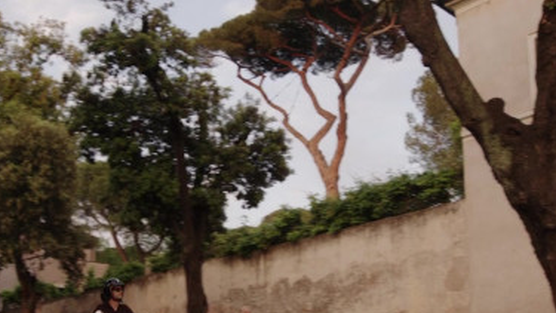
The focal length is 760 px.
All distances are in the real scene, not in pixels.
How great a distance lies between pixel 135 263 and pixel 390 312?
11.7 metres

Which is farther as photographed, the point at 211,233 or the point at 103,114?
the point at 211,233

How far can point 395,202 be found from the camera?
711 inches

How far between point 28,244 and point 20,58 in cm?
1160

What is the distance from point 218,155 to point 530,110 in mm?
6917

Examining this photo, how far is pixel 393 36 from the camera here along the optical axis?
2803 centimetres

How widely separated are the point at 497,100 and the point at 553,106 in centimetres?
91

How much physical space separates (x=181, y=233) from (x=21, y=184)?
7.29 meters

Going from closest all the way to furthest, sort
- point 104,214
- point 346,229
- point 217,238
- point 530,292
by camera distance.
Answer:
1. point 530,292
2. point 346,229
3. point 217,238
4. point 104,214

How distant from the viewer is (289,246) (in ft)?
65.5

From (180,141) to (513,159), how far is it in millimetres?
9264

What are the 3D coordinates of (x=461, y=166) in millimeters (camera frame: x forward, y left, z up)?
(17254, -4196, -242)

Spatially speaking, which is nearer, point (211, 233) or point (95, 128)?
point (95, 128)

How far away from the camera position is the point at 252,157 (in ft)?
60.5

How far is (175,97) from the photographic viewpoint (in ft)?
52.7

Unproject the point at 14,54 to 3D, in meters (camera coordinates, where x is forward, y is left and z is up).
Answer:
(30.93, 10.47, 4.02)

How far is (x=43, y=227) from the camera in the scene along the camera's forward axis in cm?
2229

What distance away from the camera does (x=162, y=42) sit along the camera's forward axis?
1570 cm

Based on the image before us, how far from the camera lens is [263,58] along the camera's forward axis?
95.3ft

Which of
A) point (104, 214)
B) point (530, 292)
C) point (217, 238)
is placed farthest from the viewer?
point (104, 214)

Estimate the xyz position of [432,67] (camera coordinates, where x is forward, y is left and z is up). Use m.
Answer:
(9.12, -1.84, 1.05)

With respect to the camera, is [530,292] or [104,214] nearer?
[530,292]

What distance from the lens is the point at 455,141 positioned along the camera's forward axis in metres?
18.7
